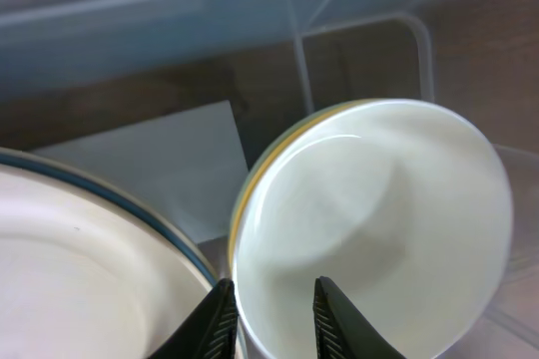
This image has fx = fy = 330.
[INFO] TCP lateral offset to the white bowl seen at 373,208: 4.8 cm to the right
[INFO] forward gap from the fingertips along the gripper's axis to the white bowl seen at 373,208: 6.8 cm
